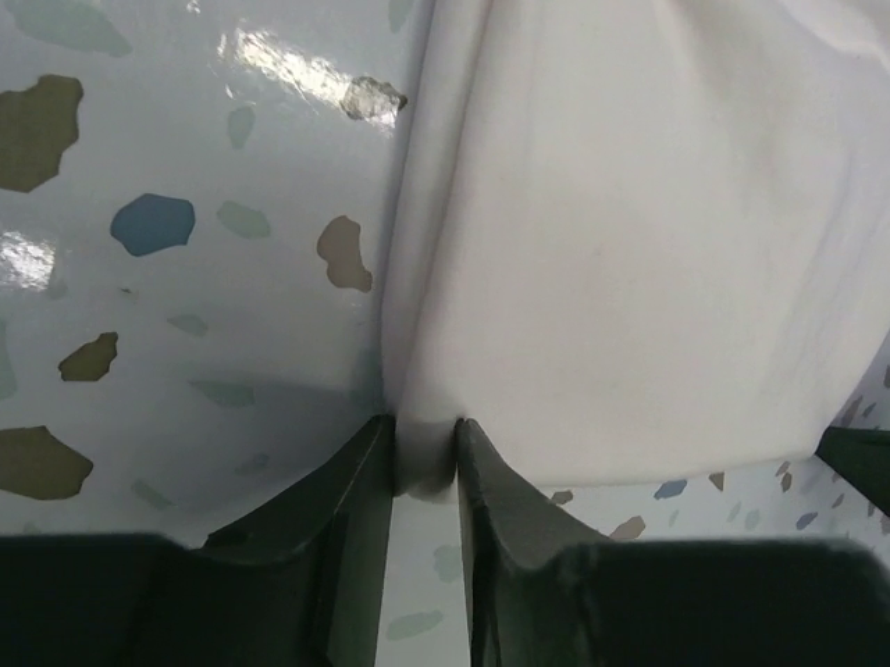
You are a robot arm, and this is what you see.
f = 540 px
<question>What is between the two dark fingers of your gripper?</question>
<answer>The edge of a piece of cloth is between your two gripper fingers.</answer>
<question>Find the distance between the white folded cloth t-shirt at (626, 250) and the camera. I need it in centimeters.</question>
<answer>16.3 centimetres</answer>
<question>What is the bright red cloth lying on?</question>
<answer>The cloth is white, not red, and it's lying on a pale surface with a speckled terrazzo-like pattern.</answer>
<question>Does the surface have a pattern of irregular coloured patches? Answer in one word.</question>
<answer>Yes</answer>
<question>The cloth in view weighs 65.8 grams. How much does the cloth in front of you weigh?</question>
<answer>The cloth weighs 65.8 grams.</answer>
